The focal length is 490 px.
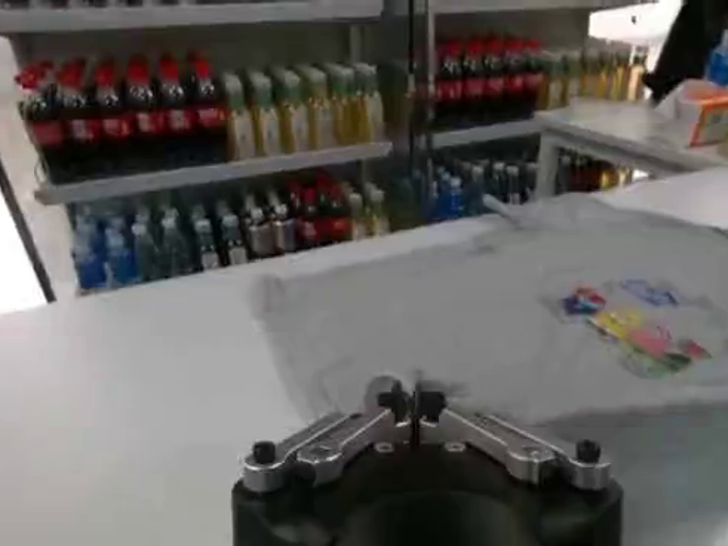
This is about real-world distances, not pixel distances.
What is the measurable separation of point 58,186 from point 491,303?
1094 millimetres

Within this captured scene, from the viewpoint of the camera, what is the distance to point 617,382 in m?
0.381

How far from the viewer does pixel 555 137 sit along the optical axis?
52.54 inches

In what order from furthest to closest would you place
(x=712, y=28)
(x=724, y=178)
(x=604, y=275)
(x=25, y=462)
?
(x=712, y=28), (x=724, y=178), (x=604, y=275), (x=25, y=462)

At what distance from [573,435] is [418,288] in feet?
0.769

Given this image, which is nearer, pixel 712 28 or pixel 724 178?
pixel 724 178

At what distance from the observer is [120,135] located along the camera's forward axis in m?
1.164

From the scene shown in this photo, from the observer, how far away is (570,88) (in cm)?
154.9

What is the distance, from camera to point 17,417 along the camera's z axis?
389 millimetres

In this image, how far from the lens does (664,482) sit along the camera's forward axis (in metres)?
0.298

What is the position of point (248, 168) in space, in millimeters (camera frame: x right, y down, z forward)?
(-296, -268, 1271)

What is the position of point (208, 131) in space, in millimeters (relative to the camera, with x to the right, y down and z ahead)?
(-389, -354, 1241)

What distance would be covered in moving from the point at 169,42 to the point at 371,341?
1.309m

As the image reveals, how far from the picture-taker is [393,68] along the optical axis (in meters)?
1.301

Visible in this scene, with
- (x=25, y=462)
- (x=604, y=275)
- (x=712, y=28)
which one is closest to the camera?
(x=25, y=462)

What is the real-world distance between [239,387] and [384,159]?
115.4 centimetres

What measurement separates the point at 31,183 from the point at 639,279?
1318 mm

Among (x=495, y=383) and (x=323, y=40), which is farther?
(x=323, y=40)

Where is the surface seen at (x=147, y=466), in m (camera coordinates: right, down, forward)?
(-0.148, 0.133, 0.338)

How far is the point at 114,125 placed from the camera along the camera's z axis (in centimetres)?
115.0

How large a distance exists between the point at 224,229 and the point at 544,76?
3.532ft

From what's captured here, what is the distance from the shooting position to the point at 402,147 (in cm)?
137.4
